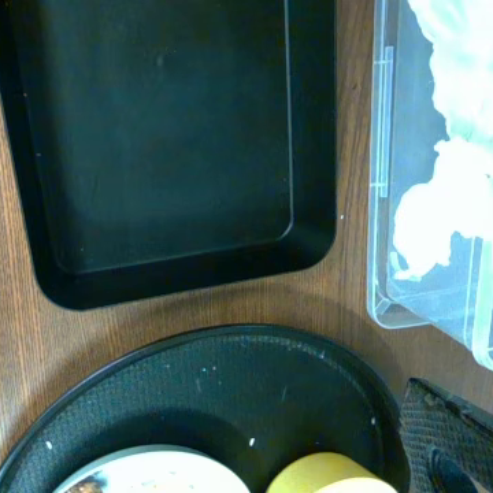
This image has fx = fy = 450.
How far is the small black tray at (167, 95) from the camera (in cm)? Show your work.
Real size ≈ 20.1 cm
Edges: (13, 154), (334, 154)
Apparent size = 334 - 13 = 321 px
Depth = focal length * real size / apparent size = 450 * 20.1 / 321 = 28.2 cm
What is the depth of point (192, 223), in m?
0.304
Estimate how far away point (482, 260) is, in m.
0.247
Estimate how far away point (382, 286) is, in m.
0.357
